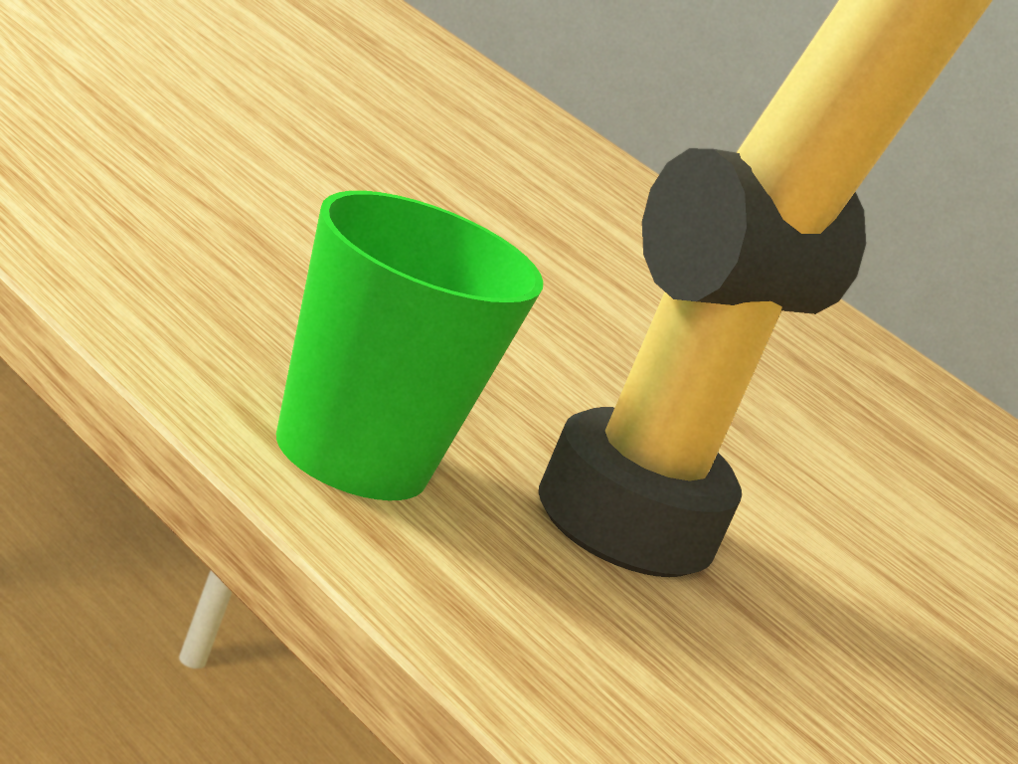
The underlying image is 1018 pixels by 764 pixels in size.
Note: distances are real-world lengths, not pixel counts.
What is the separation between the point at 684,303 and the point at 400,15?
2.120 ft

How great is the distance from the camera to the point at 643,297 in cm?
109.5

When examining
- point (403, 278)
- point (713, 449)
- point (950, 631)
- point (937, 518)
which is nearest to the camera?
point (403, 278)

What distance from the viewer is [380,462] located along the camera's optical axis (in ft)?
2.590

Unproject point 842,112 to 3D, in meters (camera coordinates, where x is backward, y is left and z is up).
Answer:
(-0.753, -0.111, 0.089)

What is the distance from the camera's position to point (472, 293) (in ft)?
2.709

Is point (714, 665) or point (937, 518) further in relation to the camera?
point (937, 518)

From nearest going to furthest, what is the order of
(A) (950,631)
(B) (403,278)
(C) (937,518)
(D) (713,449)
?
1. (B) (403,278)
2. (D) (713,449)
3. (A) (950,631)
4. (C) (937,518)

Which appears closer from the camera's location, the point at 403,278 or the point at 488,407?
the point at 403,278

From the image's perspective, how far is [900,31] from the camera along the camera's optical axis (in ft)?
2.412

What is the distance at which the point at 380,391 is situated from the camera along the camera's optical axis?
0.774m

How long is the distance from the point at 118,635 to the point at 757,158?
5.417 feet

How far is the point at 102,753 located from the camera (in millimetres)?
2127

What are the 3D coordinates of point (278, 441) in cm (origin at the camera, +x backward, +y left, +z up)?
(-80.9, 8.2, -2.1)

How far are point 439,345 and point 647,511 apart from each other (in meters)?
0.103

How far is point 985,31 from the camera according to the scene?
12.323 ft

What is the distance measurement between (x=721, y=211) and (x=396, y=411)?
13.1 centimetres

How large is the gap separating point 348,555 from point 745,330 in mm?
162

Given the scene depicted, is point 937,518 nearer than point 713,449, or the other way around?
point 713,449

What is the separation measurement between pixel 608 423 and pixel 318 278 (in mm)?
128

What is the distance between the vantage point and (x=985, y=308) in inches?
151.86

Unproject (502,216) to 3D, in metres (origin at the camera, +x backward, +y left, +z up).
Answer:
(-1.128, 0.003, 0.082)

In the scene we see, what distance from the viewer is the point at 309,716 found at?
2.312 meters
